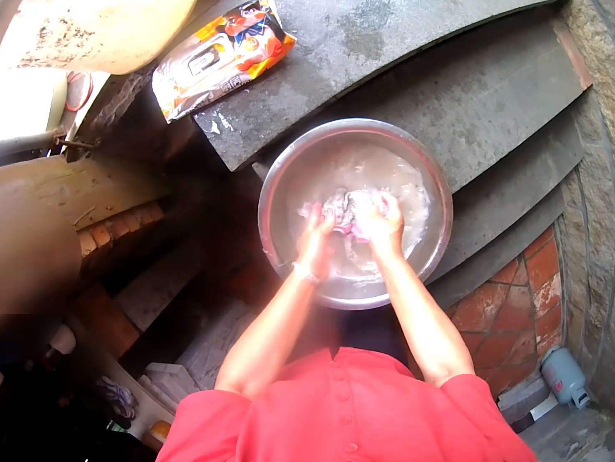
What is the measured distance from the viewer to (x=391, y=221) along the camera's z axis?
0.414m

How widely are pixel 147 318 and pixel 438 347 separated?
857 mm

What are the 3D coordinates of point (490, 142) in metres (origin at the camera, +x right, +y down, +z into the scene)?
(0.416, -0.204, 0.456)

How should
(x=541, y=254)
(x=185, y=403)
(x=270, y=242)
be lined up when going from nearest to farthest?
(x=185, y=403) → (x=270, y=242) → (x=541, y=254)

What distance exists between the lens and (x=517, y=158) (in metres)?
0.592

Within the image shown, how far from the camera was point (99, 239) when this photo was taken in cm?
40.1

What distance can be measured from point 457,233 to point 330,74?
639 millimetres

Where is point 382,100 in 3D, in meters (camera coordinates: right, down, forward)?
(0.152, -0.267, 0.464)

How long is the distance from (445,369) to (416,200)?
32.7cm

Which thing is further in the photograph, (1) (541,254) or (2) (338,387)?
(1) (541,254)

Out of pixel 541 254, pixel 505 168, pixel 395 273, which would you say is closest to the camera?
pixel 395 273

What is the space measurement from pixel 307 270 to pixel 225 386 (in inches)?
8.67

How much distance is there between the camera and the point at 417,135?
478 mm

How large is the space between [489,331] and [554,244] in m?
0.663

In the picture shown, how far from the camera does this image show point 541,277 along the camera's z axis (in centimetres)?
103.8

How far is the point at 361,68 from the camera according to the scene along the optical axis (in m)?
0.341

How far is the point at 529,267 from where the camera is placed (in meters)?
1.045

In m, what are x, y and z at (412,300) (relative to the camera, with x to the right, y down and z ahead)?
(0.157, 0.105, 0.356)

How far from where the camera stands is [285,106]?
0.372m

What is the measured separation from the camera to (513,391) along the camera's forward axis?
3.982 ft

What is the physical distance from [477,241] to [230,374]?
785 millimetres

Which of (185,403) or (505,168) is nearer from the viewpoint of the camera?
(185,403)
